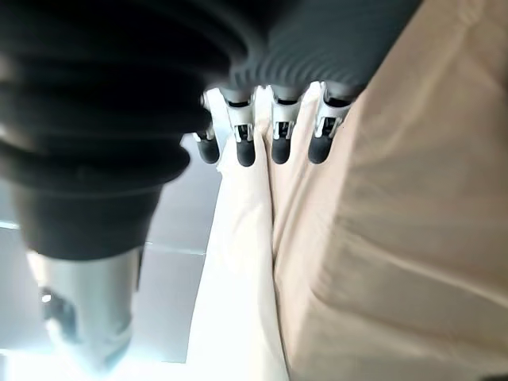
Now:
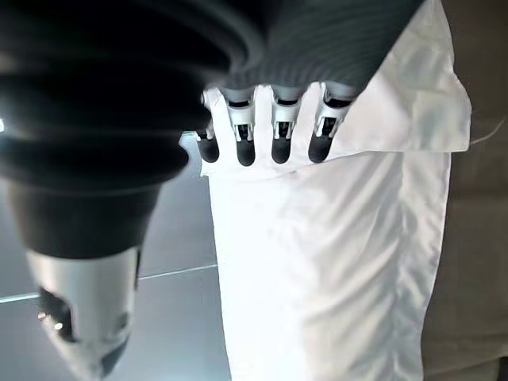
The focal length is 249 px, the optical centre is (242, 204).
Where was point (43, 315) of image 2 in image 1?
on the gripper
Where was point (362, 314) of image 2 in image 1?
out of view
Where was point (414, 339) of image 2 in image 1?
out of view
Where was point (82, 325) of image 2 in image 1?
on the gripper
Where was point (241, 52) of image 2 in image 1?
on the gripper
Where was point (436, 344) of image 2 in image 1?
out of view
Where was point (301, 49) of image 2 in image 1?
on the gripper
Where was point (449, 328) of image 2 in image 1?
out of view
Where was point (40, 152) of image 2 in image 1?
on the gripper
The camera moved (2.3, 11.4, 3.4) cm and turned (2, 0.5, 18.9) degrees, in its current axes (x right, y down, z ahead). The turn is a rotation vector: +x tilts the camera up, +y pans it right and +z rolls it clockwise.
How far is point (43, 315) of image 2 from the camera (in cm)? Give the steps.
In image 1: it moves with the camera, so can't triangulate
Estimated depth ≈ 7.7 cm
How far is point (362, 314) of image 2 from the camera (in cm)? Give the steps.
In image 1: out of view, so can't triangulate
Estimated depth ≈ 35.0 cm
